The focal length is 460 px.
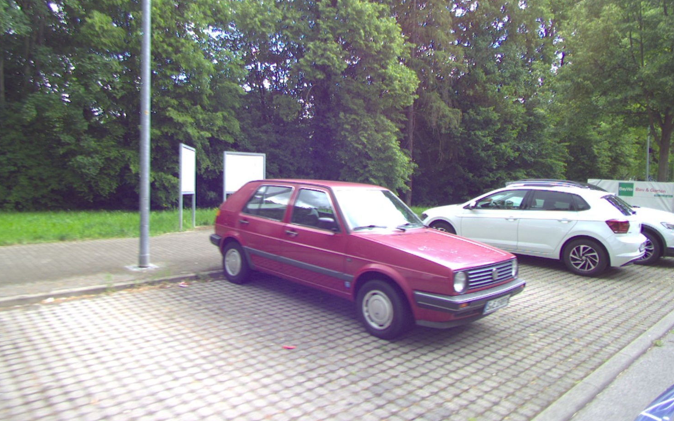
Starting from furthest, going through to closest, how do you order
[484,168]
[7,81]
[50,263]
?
[484,168], [7,81], [50,263]

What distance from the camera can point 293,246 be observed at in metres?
5.27

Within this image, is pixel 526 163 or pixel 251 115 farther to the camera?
pixel 526 163

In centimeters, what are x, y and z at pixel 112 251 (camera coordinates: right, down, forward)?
(-366, 65, 715)

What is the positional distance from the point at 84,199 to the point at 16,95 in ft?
24.9

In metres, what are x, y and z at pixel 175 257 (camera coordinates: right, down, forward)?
(-2.54, 0.72, 6.95)

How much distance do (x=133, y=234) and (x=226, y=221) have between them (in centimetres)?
388

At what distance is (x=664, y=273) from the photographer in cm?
847

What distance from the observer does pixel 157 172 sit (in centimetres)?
1787

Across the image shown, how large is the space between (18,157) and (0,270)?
1477cm

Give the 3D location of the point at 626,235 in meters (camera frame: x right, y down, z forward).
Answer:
(4.62, 0.38, 7.89)

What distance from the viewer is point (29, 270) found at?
5646 mm

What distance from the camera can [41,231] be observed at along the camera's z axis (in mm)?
8264

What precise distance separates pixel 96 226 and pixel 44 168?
442 inches

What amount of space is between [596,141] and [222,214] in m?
30.9

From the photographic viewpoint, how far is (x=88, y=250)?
7.17m

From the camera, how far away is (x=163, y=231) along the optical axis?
32.4ft

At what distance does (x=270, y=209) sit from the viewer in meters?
6.30

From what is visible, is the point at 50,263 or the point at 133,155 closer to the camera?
the point at 50,263

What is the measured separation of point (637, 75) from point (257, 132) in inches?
575

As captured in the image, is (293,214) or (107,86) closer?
(293,214)

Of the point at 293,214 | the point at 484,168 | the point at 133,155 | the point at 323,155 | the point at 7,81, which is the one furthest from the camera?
the point at 484,168

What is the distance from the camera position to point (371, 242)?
4580mm
